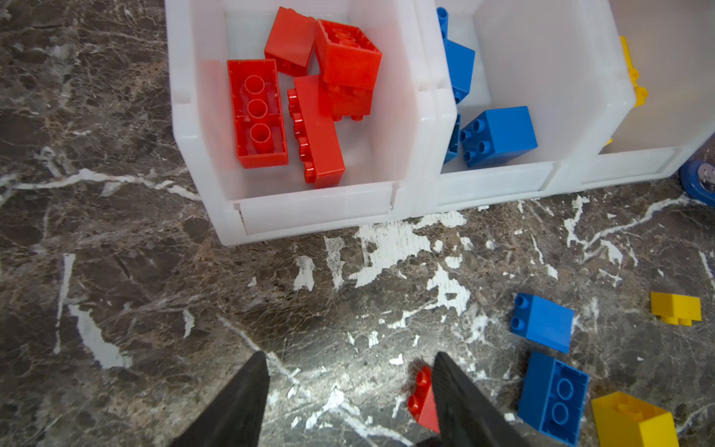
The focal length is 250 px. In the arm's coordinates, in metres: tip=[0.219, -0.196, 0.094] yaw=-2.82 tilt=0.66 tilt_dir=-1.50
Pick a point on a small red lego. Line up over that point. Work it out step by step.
Small red lego: at (422, 402)
Where the gripper would land: (322, 321)
Gap right in the image ≈ 0.068 m
Gap up in the image ≈ -0.050 m
Image right, in the arm's axes = (cos(yaw), sin(yaw)) = (cos(-2.82), sin(-2.82)) = (-0.949, -0.316)
Image up, in the arm's axes = (-sin(yaw), cos(yaw)) = (0.316, -0.949)
Move = gap right × image right + gap up × image up = 0.068 × (-0.949, -0.316) + (-0.050) × (0.316, -0.949) = (-0.080, 0.026) m
Target = tip + move = (0.219, -0.196) + (-0.080, 0.026) = (0.139, -0.170) m
Distance to move = √((-0.080)² + 0.026²) = 0.084 m
Lined up before moving (within 0.02 m)? 0.084 ≥ 0.02, so no
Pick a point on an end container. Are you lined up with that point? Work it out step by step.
End container: at (317, 212)
Where the gripper would land: (322, 321)
Gap right in the image ≈ -0.008 m
Gap up in the image ≈ 0.066 m
Image right, in the arm's axes = (cos(yaw), sin(yaw)) = (cos(-2.82), sin(-2.82)) = (-0.949, -0.316)
Image up, in the arm's axes = (-sin(yaw), cos(yaw)) = (0.316, -0.949)
Move = gap right × image right + gap up × image up = -0.008 × (-0.949, -0.316) + 0.066 × (0.316, -0.949) = (0.028, -0.060) m
Target = tip + move = (0.219, -0.196) + (0.028, -0.060) = (0.247, -0.256) m
Distance to move = √(0.028² + (-0.060)²) = 0.066 m
Lined up (within 0.02 m)? 0.066 ≥ 0.02, so no
